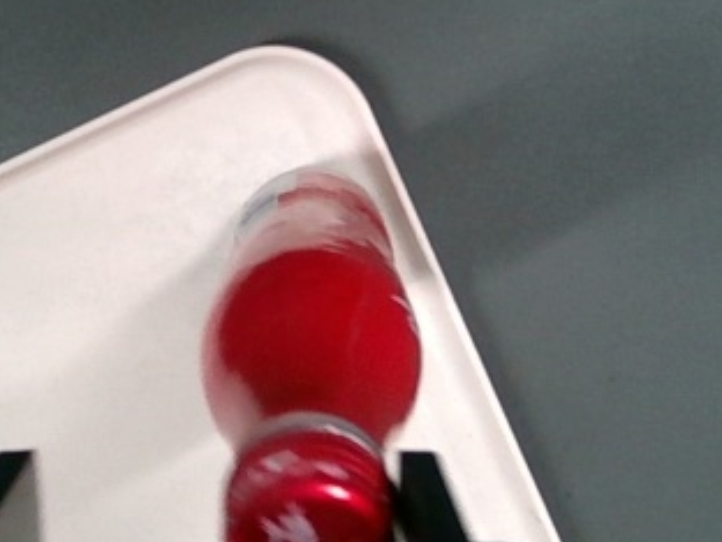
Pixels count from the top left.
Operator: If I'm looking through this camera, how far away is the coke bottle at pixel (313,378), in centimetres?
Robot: 17.4cm
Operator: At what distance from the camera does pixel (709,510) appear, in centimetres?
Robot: 35.8cm
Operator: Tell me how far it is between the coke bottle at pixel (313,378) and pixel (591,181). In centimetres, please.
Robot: 17.7cm
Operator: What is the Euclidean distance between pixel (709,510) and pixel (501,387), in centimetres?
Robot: 9.4cm
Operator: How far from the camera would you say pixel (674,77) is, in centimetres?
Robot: 31.1cm
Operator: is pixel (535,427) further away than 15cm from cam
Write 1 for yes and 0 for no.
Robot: 1
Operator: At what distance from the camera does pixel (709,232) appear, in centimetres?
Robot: 32.8cm
